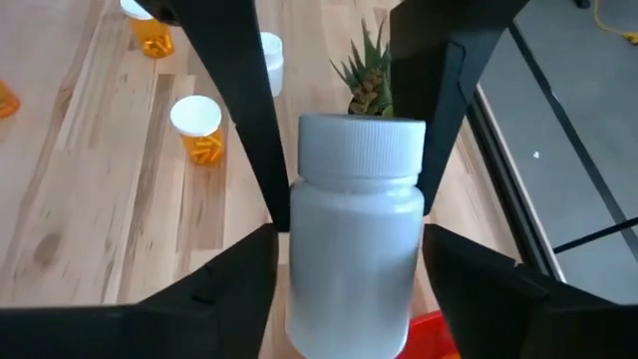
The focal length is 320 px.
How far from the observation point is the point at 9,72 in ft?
1.211

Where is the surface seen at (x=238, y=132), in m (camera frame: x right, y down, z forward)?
(-0.022, -0.012, 0.083)

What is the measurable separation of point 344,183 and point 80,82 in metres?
0.436

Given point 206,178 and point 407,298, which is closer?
point 407,298

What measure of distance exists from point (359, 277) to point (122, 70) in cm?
43.7

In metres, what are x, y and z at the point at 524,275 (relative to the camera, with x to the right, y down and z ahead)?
(0.043, 0.021, 0.069)

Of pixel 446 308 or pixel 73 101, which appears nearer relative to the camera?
pixel 446 308

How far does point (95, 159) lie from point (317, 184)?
349 mm

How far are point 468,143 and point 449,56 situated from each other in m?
0.371

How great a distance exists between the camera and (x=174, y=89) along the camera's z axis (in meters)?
0.394

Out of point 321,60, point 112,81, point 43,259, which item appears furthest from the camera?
point 321,60

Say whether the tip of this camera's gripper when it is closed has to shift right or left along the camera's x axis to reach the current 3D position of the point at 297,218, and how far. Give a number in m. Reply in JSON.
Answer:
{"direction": "left", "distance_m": 0.018}

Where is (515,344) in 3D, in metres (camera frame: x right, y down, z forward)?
(0.037, 0.032, 0.062)

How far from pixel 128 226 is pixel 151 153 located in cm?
8.4

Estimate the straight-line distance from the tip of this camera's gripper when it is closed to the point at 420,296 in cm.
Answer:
24.5

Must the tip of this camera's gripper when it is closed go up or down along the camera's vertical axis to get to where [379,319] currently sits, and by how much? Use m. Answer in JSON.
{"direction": "down", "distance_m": 0.019}

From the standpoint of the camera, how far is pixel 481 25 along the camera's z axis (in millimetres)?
83

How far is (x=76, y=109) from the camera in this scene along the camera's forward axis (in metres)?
0.360

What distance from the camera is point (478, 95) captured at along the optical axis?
0.450 metres

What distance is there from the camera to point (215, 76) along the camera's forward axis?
0.076m

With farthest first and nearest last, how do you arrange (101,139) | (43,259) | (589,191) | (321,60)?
(589,191) → (321,60) → (101,139) → (43,259)

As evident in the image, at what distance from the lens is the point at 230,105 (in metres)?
0.080

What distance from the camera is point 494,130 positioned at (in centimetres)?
42.3

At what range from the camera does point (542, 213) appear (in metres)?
1.432

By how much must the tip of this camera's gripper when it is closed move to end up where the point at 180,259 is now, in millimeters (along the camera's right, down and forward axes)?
(-146, 57, 191)

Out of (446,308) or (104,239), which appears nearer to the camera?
(446,308)

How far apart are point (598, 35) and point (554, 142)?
3.945 feet
